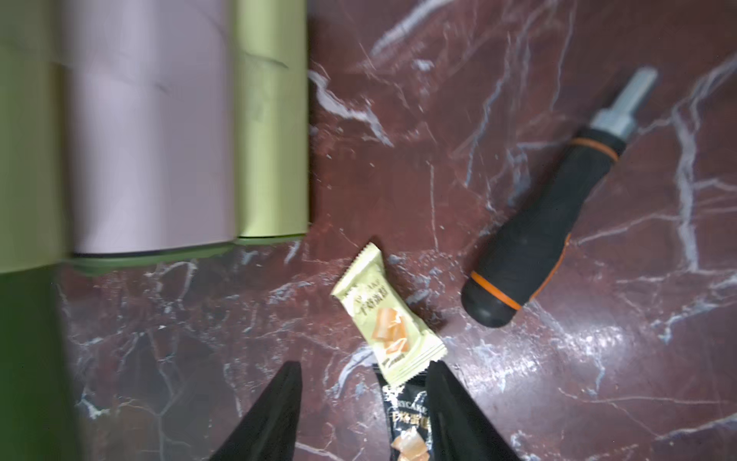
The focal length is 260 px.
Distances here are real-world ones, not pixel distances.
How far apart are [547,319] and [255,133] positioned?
0.22 meters

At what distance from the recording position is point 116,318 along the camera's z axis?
385mm

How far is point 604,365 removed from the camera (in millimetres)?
157

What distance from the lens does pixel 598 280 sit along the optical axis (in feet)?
0.52

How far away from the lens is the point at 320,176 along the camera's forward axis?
23.6cm

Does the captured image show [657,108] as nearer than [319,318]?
Yes

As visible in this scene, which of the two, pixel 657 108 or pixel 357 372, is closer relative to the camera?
pixel 657 108

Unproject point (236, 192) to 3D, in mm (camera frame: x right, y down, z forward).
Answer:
(-78, -20, 160)

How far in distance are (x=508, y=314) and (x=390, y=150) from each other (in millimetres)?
135

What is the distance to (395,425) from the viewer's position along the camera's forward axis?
0.20m

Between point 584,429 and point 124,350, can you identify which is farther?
point 124,350

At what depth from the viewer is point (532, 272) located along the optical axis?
143 millimetres

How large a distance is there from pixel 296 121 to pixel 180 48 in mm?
87

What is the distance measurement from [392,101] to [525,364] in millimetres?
201

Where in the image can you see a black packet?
(407, 422)

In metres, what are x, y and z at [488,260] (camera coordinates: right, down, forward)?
(0.076, 0.019, 0.156)

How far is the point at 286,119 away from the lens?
19.2 cm

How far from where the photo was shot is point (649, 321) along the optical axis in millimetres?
148
